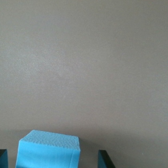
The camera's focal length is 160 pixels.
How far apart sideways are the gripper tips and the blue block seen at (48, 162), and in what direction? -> 0.5 centimetres left, approximately.
